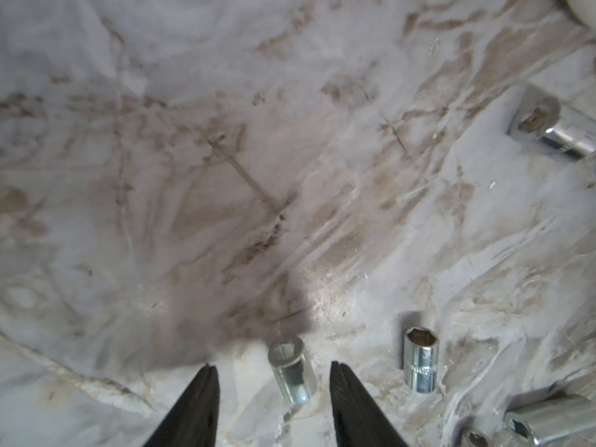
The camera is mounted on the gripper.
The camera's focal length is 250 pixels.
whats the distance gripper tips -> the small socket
0.7 centimetres
